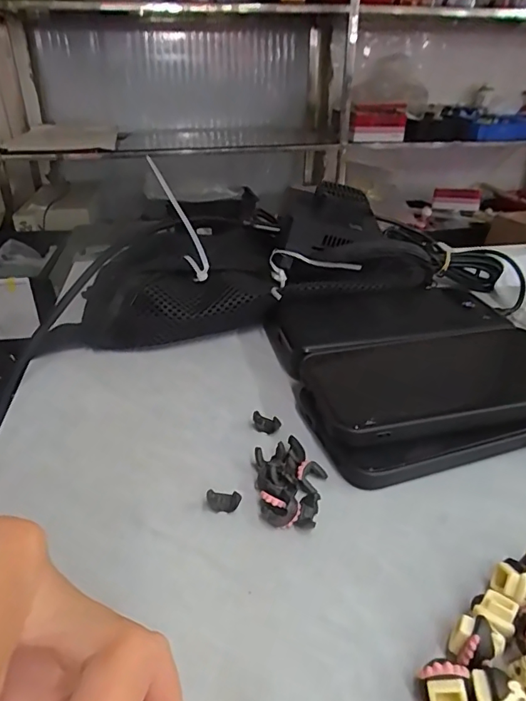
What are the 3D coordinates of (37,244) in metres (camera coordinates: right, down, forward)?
(-0.950, -0.446, 2.051)

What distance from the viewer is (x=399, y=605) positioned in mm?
188

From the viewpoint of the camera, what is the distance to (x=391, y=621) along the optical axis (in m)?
0.182

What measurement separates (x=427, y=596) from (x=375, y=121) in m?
2.477

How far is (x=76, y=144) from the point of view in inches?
95.81

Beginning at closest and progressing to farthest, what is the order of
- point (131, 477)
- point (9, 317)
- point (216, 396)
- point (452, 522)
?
point (452, 522) → point (131, 477) → point (216, 396) → point (9, 317)

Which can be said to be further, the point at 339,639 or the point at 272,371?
the point at 272,371

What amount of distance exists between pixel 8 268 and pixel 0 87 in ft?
3.268

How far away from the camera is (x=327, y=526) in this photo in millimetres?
218

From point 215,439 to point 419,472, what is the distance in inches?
4.22

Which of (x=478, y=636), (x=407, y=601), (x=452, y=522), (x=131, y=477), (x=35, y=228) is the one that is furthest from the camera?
(x=35, y=228)

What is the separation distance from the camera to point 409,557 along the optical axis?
205 mm

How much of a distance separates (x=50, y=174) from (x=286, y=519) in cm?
281.4

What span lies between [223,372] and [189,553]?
143 mm

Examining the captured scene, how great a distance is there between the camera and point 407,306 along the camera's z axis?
0.353 metres

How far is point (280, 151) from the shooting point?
2325 mm

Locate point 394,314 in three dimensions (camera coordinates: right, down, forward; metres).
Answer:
(0.091, -0.025, 0.340)

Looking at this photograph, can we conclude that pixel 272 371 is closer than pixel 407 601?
No

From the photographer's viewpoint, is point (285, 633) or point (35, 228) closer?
point (285, 633)

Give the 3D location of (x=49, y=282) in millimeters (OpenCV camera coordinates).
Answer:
(-700, -223, 1599)

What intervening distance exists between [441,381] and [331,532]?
158mm

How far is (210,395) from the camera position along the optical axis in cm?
30.7

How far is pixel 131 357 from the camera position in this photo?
0.341 meters
